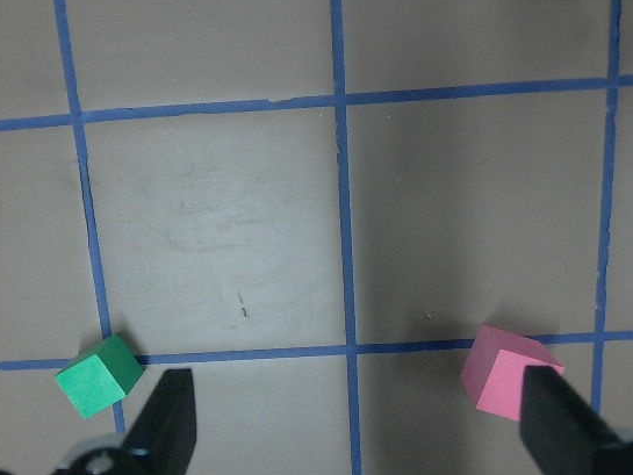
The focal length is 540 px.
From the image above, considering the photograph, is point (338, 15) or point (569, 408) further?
point (338, 15)

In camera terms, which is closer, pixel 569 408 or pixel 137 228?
pixel 569 408

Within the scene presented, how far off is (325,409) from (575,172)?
32.8 centimetres

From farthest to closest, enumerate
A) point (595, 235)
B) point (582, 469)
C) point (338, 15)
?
point (595, 235) → point (338, 15) → point (582, 469)

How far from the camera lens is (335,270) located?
51.5cm

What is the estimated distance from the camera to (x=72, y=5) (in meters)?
0.474

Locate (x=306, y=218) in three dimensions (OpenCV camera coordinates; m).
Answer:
(-0.010, -0.017, 0.506)

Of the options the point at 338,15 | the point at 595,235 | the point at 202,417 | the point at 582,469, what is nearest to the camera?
the point at 582,469

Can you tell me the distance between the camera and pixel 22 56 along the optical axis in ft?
1.584

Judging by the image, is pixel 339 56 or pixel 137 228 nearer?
pixel 339 56

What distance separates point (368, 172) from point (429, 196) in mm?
60

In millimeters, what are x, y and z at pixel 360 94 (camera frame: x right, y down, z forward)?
(39, -127, 483)

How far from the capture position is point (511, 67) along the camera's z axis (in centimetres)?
47.7

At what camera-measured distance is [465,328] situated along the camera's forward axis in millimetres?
524

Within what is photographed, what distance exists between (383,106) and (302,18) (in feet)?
0.339

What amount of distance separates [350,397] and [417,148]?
0.253m

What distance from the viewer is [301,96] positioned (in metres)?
0.485

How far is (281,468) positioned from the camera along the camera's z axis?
558 millimetres

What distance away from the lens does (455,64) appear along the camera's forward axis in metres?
0.477

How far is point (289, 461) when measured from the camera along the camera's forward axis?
557 mm

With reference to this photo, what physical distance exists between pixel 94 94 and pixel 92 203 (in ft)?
0.325

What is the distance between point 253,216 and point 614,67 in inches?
13.62

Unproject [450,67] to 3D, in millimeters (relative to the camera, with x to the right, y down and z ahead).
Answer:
(117, -149, 478)
